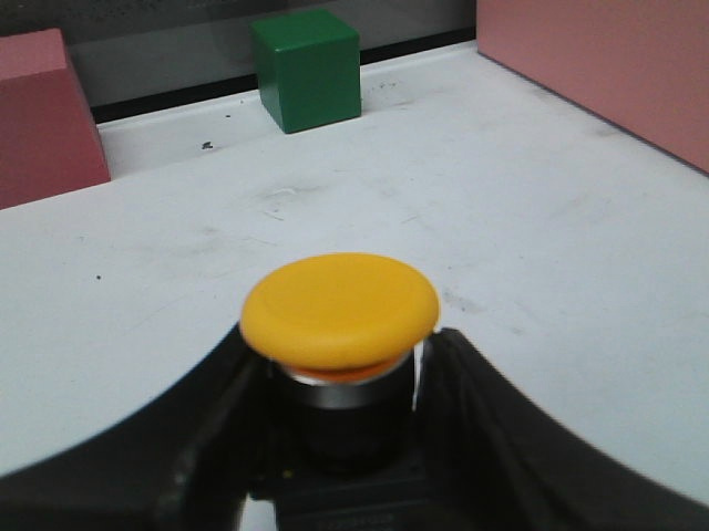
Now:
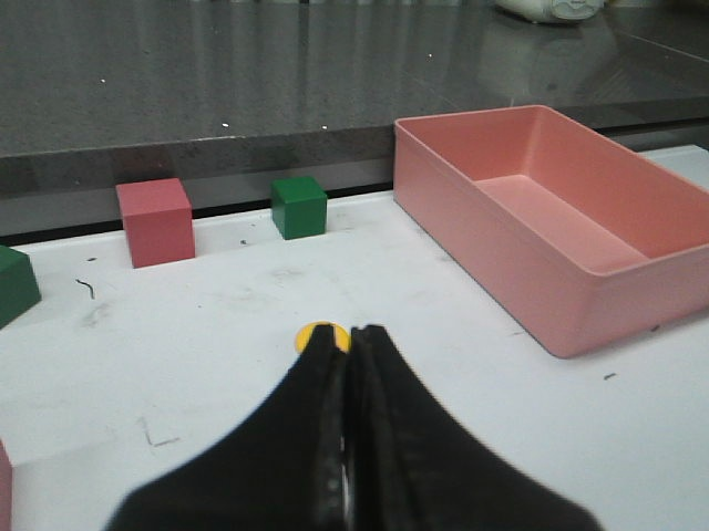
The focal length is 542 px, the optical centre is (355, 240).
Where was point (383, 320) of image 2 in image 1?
[511, 266]
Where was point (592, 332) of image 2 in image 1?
out of view
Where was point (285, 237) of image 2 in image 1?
[286, 129]
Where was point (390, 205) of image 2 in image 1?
[474, 60]
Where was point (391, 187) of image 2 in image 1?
[472, 35]
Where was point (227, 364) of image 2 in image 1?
hidden
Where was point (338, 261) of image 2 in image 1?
[391, 159]
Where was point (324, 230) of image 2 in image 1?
[358, 111]
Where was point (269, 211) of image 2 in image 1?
[257, 93]
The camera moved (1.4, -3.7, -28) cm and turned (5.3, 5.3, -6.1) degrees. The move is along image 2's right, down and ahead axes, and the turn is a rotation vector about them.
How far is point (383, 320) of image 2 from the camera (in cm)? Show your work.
Match in image 1: (511, 266)
Lens distortion: small
Corrected for the turn = (511, 266) rotated by (-5.3, -5.3, 6.1) degrees = (453, 329)
Parallax in x = 453 - 383 = 70 px
Pixels from centre = 453 - 355 = 98 px
Depth = (focal length * move right - pixels from centre * move ahead) / parallax = (542 * 1.4 - 98 * (-28)) / 70 = (758.8 - (-2744)) / 70 = 3502.8 / 70 = 50.0 cm
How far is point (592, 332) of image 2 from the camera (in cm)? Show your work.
Match in image 1: out of view, so can't triangulate
Depth: about 46.6 cm
